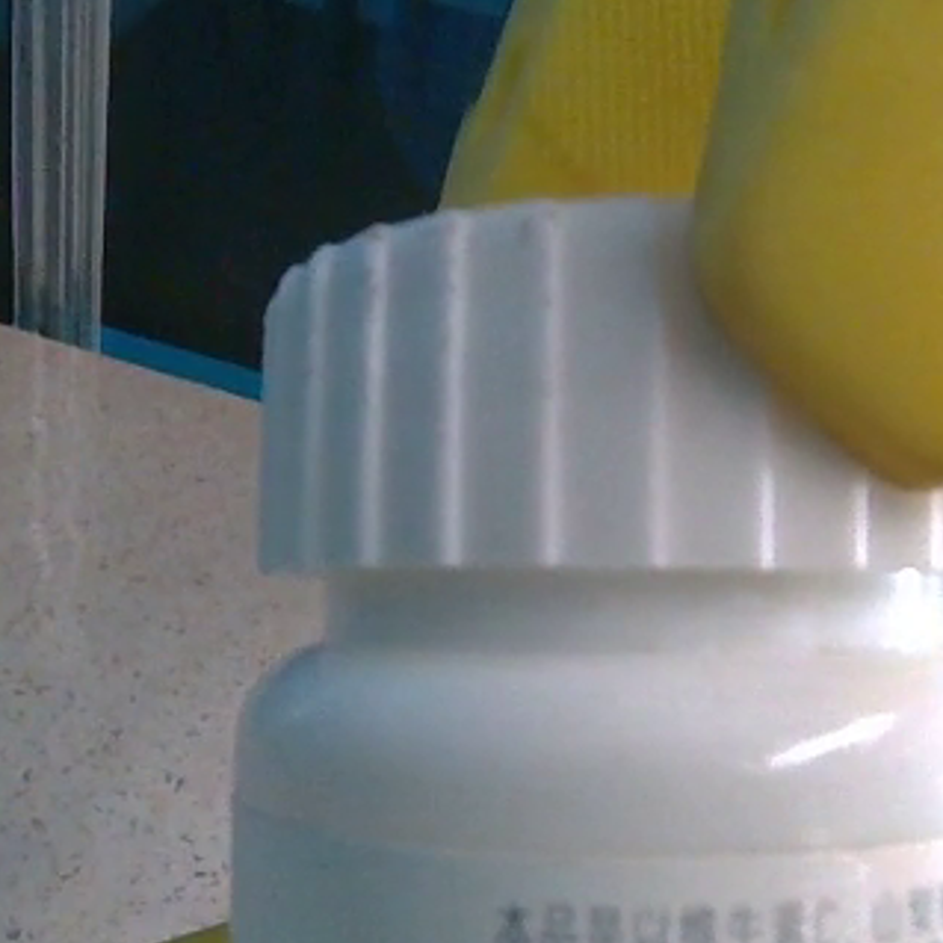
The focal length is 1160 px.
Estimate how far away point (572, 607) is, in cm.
5.4
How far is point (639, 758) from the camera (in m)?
0.05
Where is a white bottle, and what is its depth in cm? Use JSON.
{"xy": [639, 926], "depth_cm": 5.0}
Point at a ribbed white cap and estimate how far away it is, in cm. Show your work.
Pixel: (501, 385)
Opposite edges: (642, 564), (647, 201)
Size in the image = √((647 − 642)² + (564 − 201)²) = 363 px
Actual size ≈ 1.7 cm
Distance from the camera = focal length × actual size ÷ size in the image = 1160 × 1.7 ÷ 363 = 5.4 cm
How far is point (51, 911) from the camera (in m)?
0.32
